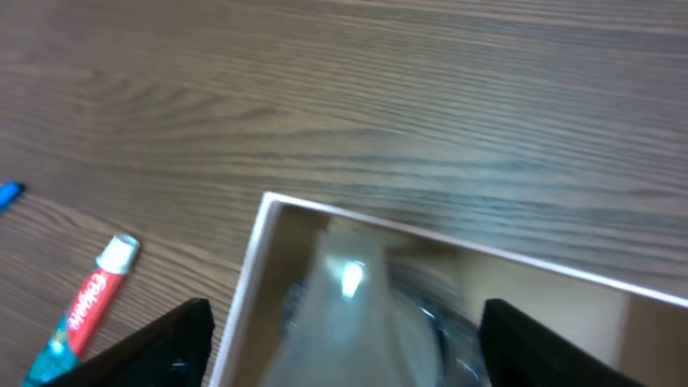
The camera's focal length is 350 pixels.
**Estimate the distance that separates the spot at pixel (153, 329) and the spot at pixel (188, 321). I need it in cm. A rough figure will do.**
~1 cm

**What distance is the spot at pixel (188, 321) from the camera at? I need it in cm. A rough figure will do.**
~8 cm

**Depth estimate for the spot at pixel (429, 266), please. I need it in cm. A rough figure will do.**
~22 cm

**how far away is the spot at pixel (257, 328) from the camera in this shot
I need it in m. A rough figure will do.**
~0.16 m

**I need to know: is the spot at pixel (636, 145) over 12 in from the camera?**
no

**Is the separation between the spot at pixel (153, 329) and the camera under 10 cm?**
yes

